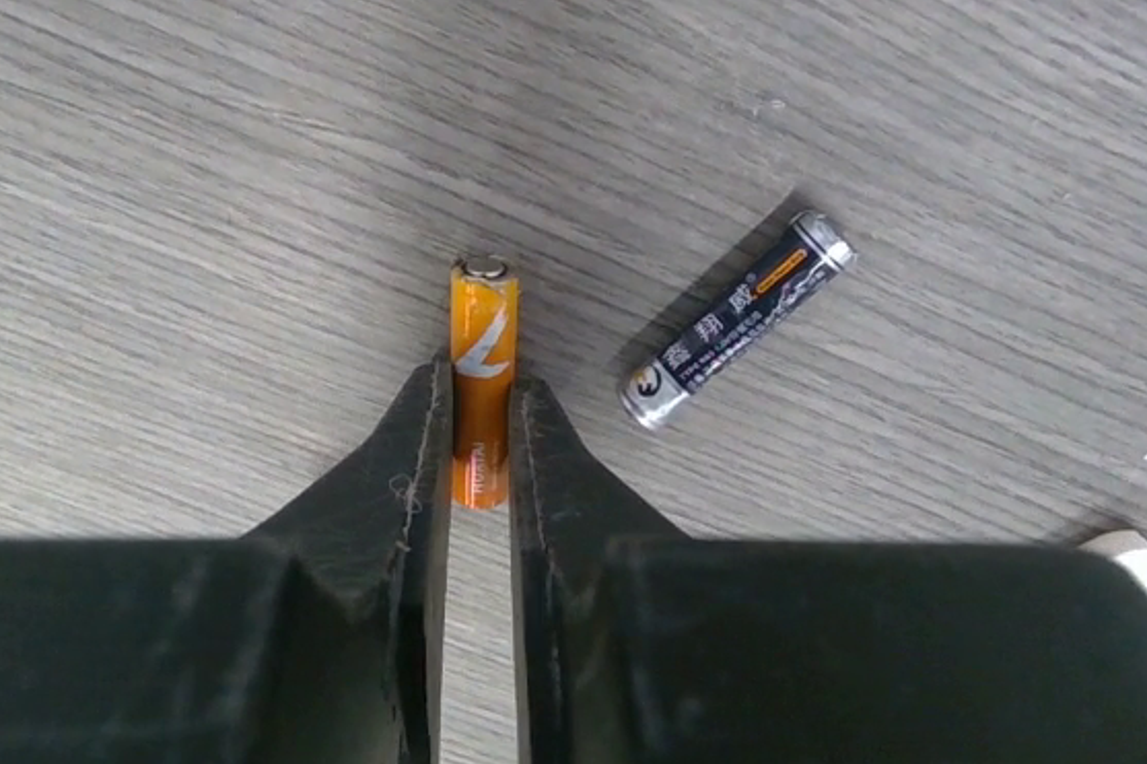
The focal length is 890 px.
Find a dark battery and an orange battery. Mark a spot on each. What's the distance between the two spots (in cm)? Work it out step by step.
Dark battery: pixel (812, 254), depth ≈ 12.9 cm
Orange battery: pixel (484, 285), depth ≈ 13.5 cm
Difference in the image plane ≈ 4.8 cm
Depth difference = 13.5 - 12.9 = 0.6 cm
Total distance = √(difference in the image plane² + depth difference²) = √(4.8² + 0.6²) = 4.8 cm
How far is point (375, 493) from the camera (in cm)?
9.2
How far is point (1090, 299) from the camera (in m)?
0.140
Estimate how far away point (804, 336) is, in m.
0.145
